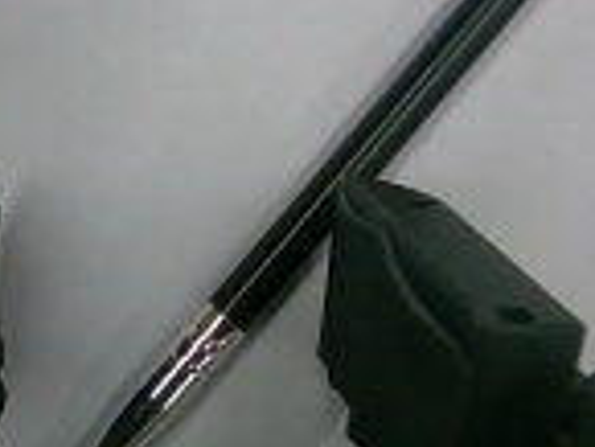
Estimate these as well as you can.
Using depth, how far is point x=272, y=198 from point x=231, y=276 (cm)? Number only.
1.1

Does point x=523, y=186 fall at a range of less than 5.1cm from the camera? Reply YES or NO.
NO.

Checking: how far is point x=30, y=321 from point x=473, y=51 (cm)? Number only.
6.2

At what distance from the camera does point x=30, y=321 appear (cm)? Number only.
10.4

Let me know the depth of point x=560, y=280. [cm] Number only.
11.7

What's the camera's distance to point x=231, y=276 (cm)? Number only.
10.9

